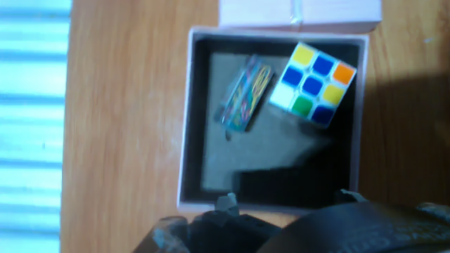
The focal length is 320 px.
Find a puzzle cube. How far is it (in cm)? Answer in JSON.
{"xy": [316, 78], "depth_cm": 27.2}
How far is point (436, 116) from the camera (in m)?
0.321
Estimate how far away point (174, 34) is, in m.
0.340
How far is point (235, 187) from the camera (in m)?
0.331
